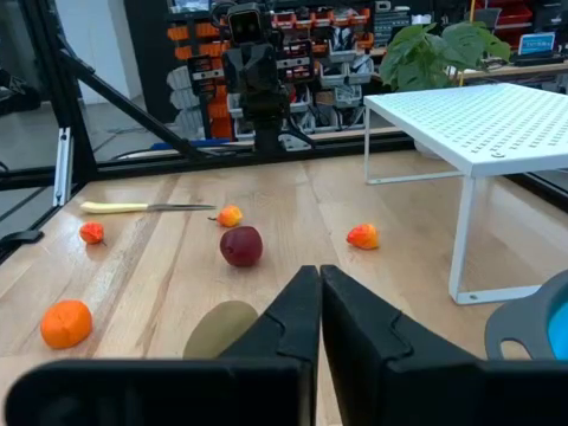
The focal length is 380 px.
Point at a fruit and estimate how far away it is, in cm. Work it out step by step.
Pixel: (241, 246)
Edges: (220, 246), (262, 246)
Size in pixels = 262 - 220 = 42 px
Real size ≈ 4.5 cm
Distance from the camera = focal length × real size / size in pixels = 380 × 4.5 / 42 = 40.7 cm
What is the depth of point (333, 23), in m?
2.206
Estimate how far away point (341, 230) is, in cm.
48.9
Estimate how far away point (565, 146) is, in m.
0.295
